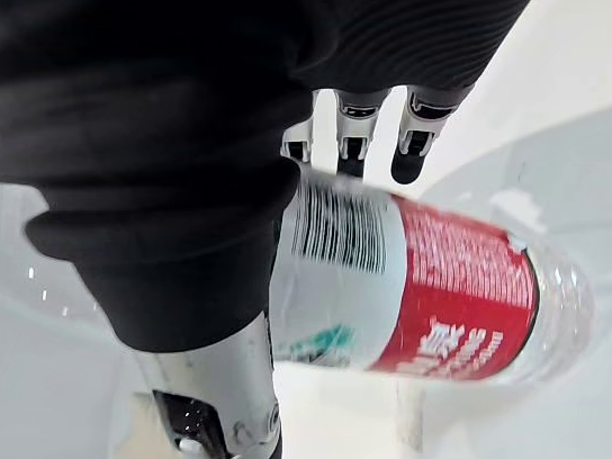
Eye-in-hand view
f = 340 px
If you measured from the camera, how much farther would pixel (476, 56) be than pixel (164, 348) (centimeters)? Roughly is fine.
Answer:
2 cm
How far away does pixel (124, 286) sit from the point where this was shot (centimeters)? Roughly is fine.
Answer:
6 cm
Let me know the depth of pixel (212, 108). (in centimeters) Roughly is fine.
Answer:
5 cm
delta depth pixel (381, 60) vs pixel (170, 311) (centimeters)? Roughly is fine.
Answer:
2 cm
